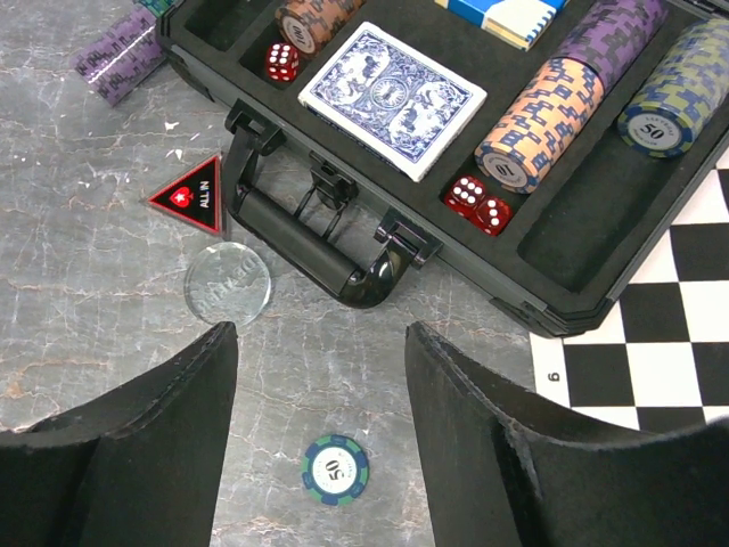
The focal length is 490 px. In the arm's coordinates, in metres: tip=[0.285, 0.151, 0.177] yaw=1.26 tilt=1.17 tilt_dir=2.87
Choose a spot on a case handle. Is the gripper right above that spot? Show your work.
Case handle: at (359, 287)
Where the gripper would land: (350, 374)
Gap right in the image: about 0.007 m
Gap up in the image: about 0.050 m
Image right, in the arm's axes = (cos(yaw), sin(yaw)) = (cos(1.26), sin(1.26)) = (0.306, 0.952)
Image up, in the arm's axes = (-sin(yaw), cos(yaw)) = (-0.952, 0.306)
Move = gap right * image right + gap up * image up = 0.007 * (0.306, 0.952) + 0.050 * (-0.952, 0.306) = (-0.045, 0.022) m
Goal = tip + move = (0.285, 0.151) + (-0.045, 0.022) = (0.240, 0.173) m
Distance to move = sqrt((-0.045)^2 + 0.022^2) = 0.050 m
Lined up (within 0.02 m)? 0.050 >= 0.02, so no
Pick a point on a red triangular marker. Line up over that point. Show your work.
Red triangular marker: at (188, 198)
Where the gripper would land: (350, 374)
Gap right in the image: about -0.110 m
Gap up in the image: about 0.121 m
Image right, in the arm's axes = (cos(yaw), sin(yaw)) = (cos(1.26), sin(1.26)) = (0.306, 0.952)
Image up, in the arm's axes = (-sin(yaw), cos(yaw)) = (-0.952, 0.306)
Move = gap right * image right + gap up * image up = -0.110 * (0.306, 0.952) + 0.121 * (-0.952, 0.306) = (-0.149, -0.068) m
Goal = tip + move = (0.285, 0.151) + (-0.149, -0.068) = (0.136, 0.083) m
Distance to move = sqrt((-0.149)^2 + (-0.068)^2) = 0.164 m
Already lined up (within 0.02 m)? 0.164 >= 0.02, so no
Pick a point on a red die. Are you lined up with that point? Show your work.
Red die: at (283, 54)
Where the gripper would land: (350, 374)
Gap right in the image: about -0.038 m
Gap up in the image: about 0.199 m
Image right, in the arm's axes = (cos(yaw), sin(yaw)) = (cos(1.26), sin(1.26)) = (0.306, 0.952)
Image up, in the arm's axes = (-sin(yaw), cos(yaw)) = (-0.952, 0.306)
Move = gap right * image right + gap up * image up = -0.038 * (0.306, 0.952) + 0.199 * (-0.952, 0.306) = (-0.201, 0.025) m
Goal = tip + move = (0.285, 0.151) + (-0.201, 0.025) = (0.084, 0.176) m
Distance to move = sqrt((-0.201)^2 + 0.025^2) = 0.203 m
Lined up (within 0.02 m)? 0.203 >= 0.02, so no
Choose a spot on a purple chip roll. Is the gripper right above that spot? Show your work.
Purple chip roll: at (121, 57)
Where the gripper would land: (350, 374)
Gap right in the image: about -0.156 m
Gap up in the image: about 0.219 m
Image right, in the arm's axes = (cos(yaw), sin(yaw)) = (cos(1.26), sin(1.26)) = (0.306, 0.952)
Image up, in the arm's axes = (-sin(yaw), cos(yaw)) = (-0.952, 0.306)
Move = gap right * image right + gap up * image up = -0.156 * (0.306, 0.952) + 0.219 * (-0.952, 0.306) = (-0.256, -0.081) m
Goal = tip + move = (0.285, 0.151) + (-0.256, -0.081) = (0.029, 0.070) m
Distance to move = sqrt((-0.256)^2 + (-0.081)^2) = 0.269 m
Lined up (within 0.02 m)? 0.269 >= 0.02, so no
